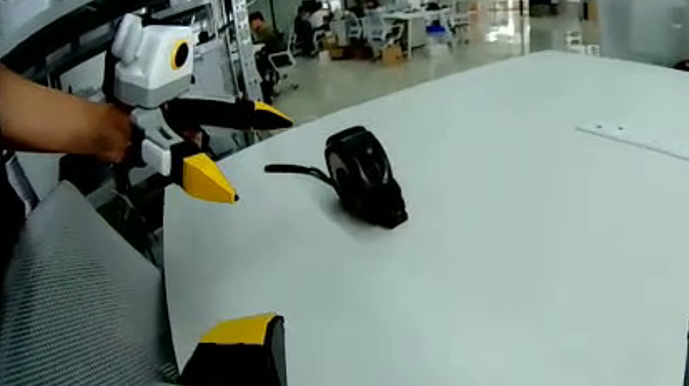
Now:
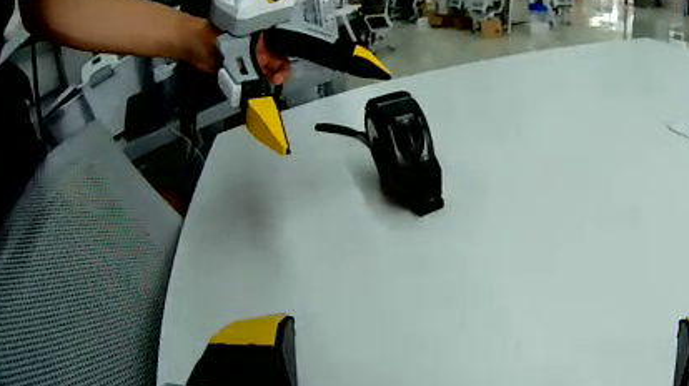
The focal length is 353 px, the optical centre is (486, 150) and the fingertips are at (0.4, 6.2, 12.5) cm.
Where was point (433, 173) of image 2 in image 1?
[394, 192]
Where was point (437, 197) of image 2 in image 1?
[402, 211]
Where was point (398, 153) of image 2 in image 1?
[365, 179]
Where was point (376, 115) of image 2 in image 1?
[341, 149]
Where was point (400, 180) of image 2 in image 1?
[367, 201]
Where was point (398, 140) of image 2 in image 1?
[364, 167]
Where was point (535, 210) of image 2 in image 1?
[484, 212]
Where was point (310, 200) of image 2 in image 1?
[285, 232]
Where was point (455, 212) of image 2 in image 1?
[418, 225]
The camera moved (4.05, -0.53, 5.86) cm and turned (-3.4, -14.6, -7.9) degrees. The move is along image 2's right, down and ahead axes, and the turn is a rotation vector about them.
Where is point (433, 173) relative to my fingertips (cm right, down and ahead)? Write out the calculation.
Match in image 1: (394, 192)
Lens distortion: small
Without the rotation = (394, 192) rotated by (3.4, 14.6, 7.9) degrees = (483, 163)
Disparity in x = 483 - 433 = 50 px
Pixels from centre = 483 - 486 = -3 px
Depth = (focal length * move right - pixels from centre * move ahead) / disparity = (353 * 4.05 - (-3) * 5.86) / 50 = (1429.65 - (-17.58)) / 50 = 1447.23 / 50 = 28.9 cm
Right of the camera = (x - centre x) * depth / focal length = (433 - 486) * 28.9 / 353 = -4.3 cm
Down from the camera = (y - centre y) * depth / focal length = (173 - 150) * 28.9 / 353 = 1.9 cm
From the fingertips = (right, down, depth) - fingertips = (-4.3, 1.9, 28.9) - (0.4, 6.2, 12.5) = (-4.7, -4.3, 16.4) cm
Would closing now pinch that exact spot? no
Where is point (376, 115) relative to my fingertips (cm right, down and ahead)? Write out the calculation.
Match in image 1: (341, 149)
Lens distortion: too large to triangulate
Depth ~ 29.1 cm
Right of the camera ~ -9.4 cm
Down from the camera ~ -3.0 cm
From the fingertips = (right, down, depth) - fingertips = (-9.4, -3.0, 29.1) - (0.4, 6.2, 12.5) = (-9.8, -9.2, 16.6) cm
Would closing now pinch that exact spot? no
